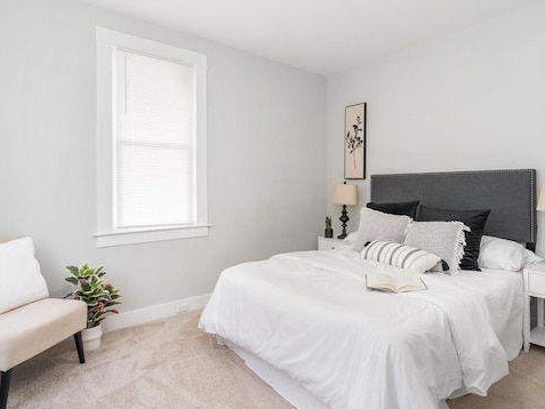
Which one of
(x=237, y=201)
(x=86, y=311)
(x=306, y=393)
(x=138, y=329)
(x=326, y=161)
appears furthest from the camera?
(x=326, y=161)

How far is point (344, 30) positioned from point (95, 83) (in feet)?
7.48

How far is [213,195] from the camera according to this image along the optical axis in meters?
3.67

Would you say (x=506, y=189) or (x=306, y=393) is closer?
(x=306, y=393)

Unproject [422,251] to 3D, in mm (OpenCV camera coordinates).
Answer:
(1107, 347, 2528)

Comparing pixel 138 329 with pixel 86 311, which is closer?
pixel 86 311

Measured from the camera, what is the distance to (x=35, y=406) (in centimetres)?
208

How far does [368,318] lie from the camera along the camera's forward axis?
5.43 ft

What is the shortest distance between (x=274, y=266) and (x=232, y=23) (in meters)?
2.23

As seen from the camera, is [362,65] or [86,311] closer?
[86,311]

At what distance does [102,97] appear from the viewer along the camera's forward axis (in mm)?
2962

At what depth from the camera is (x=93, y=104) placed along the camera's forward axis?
9.62 ft

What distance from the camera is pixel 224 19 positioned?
310cm

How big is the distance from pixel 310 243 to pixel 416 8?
2860 mm

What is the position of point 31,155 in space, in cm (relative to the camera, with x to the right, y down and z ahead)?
(-181, -37, 270)

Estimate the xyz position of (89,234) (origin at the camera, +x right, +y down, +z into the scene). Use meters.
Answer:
(-1.51, 0.25, 2.98)

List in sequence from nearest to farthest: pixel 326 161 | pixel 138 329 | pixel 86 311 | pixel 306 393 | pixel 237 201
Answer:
pixel 306 393 → pixel 86 311 → pixel 138 329 → pixel 237 201 → pixel 326 161

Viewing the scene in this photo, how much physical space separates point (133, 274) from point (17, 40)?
2.03 m

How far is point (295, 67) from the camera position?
4285 millimetres

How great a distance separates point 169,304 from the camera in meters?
3.40

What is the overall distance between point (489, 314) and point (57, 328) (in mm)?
2641

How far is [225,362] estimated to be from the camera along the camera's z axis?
2508 mm

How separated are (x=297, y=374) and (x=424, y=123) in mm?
2801
